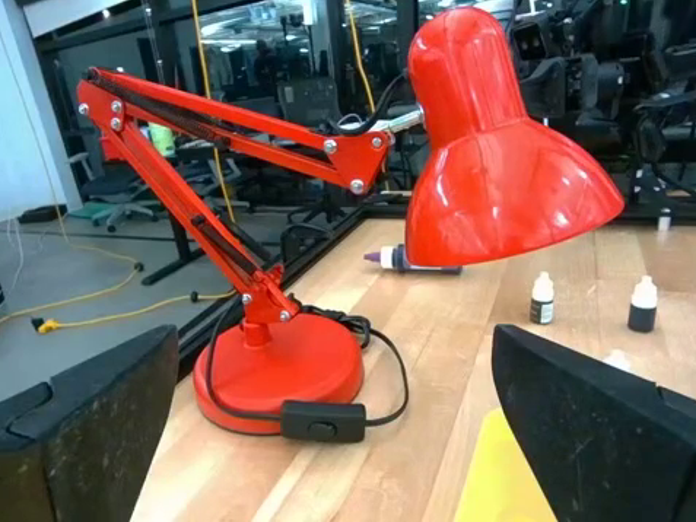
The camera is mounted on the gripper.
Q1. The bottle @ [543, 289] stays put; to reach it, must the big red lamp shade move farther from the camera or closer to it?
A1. Farther

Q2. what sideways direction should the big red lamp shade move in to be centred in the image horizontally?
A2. Left

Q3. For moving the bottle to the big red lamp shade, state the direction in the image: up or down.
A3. Up

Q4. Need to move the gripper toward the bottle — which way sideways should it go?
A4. Right

